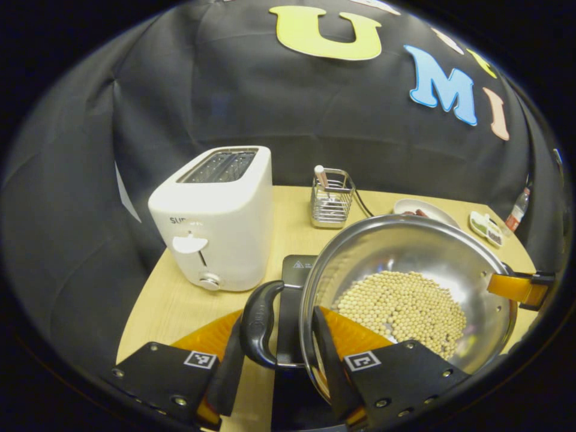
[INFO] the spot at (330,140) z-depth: 505 mm
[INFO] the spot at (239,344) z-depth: 89 mm
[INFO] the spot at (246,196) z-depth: 184 mm
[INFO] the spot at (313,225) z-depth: 419 mm
